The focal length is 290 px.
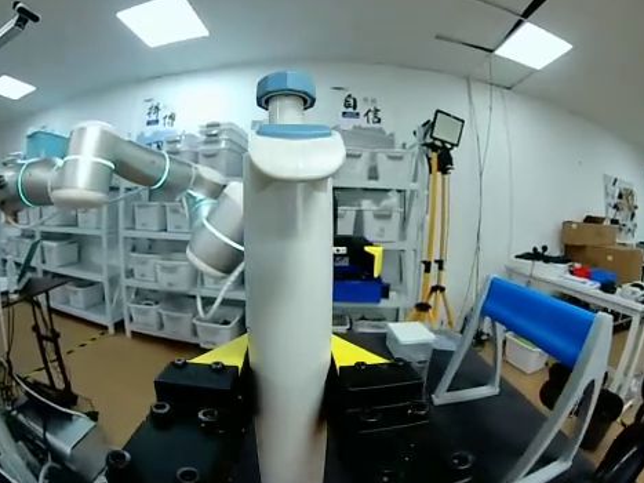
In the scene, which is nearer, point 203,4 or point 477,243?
point 203,4

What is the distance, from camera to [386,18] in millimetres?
1697

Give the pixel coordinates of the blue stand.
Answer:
(548, 315)

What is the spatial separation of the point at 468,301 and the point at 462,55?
2.312m

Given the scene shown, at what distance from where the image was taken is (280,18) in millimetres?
1741

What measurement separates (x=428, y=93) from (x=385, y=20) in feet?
3.086

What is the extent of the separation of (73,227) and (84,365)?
53.12 inches

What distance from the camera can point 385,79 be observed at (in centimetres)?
243.4

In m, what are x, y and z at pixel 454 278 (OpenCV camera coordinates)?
(1.265, 0.350, 2.556)

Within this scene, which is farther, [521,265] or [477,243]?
[477,243]

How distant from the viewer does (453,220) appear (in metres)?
2.519

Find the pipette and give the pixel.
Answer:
(293, 309)

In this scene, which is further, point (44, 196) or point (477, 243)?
point (477, 243)

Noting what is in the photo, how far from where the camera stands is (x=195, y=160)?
6.606 ft

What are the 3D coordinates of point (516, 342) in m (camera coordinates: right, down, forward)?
(1.585, 0.816, 1.858)

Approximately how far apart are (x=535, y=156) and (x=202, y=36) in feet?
11.637

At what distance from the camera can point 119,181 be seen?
82.75 inches

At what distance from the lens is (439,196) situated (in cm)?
241.6

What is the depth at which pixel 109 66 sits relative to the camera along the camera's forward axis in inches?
77.42
